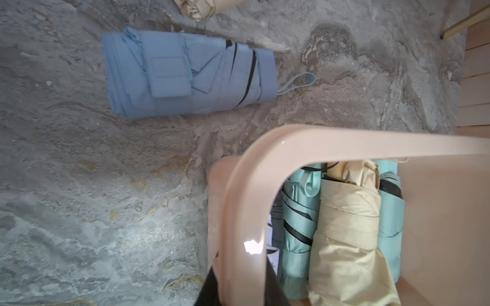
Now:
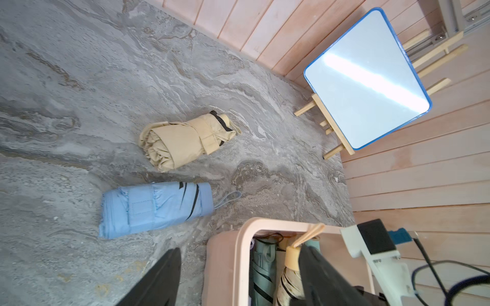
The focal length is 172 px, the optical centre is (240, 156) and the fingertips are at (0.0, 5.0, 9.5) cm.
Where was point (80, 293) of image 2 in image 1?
[112, 185]
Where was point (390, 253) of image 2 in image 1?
out of view
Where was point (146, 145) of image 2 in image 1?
out of view
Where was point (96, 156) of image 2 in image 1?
out of view
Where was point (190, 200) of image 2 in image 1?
[244, 71]
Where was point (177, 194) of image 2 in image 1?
[225, 55]
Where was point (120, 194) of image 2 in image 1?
[128, 38]
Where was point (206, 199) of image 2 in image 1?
[268, 74]
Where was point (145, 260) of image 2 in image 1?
[186, 156]
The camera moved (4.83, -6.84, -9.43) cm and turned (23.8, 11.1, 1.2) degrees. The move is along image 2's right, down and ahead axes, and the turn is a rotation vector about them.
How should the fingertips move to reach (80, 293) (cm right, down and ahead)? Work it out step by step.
Same point in image 1: (112, 185)
Lens distortion: small
Corrected for the turn = (112, 185) rotated by (-23.8, -11.1, -1.2) degrees = (14, 292)
Disparity in x = 14 - 80 = -66 px
Pixels from centre = 14 - 240 = -226 px
Depth = (focal length * move right - pixels from centre * move ahead) / disparity = (172 * 4.83 - (-226) * (-9.43)) / (-66) = (830.76 - 2131.18) / (-66) = -1300.42 / (-66) = 19.7 cm
Right of the camera: about -18.5 cm
Down from the camera: about 14.8 cm
Offset = (right, down, depth) - fingertips = (-18.5, 14.8, 19.7) - (0.0, 5.0, 9.5) = (-18.5, 9.8, 10.2) cm
If I closed now, would that point be between the fingertips? no
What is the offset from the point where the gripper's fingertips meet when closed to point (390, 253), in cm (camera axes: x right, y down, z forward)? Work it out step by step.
Same point in image 1: out of view, so can't triangulate
Estimated depth: about 17.8 cm
Right of the camera: about 15.6 cm
Down from the camera: about 9.5 cm
Offset = (right, down, depth) - fingertips = (15.6, 9.5, 17.8) - (0.0, 5.0, 9.5) = (15.6, 4.5, 8.3) cm
If I closed now, would that point be between the fingertips? no
